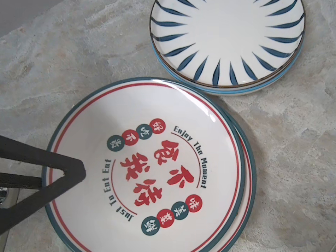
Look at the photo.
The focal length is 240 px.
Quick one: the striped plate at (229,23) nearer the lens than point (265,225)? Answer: nope
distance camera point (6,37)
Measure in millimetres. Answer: I'd say 438 mm.
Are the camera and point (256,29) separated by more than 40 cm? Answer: nope
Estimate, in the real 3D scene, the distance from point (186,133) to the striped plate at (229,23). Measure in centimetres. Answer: 16.5 cm or so.
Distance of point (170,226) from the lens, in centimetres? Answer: 23.3 cm.
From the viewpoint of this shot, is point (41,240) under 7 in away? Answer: nope
